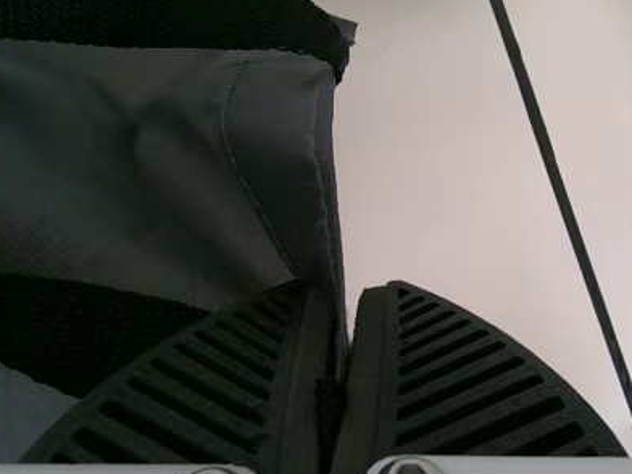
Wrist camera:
depth of the point at (428, 220): 47 centimetres
the point at (440, 124) camera distance: 50 centimetres
distance from the point at (550, 120) to the point at (440, 124): 14 centimetres
less depth (the point at (605, 171) vs the point at (437, 244)): the point at (437, 244)
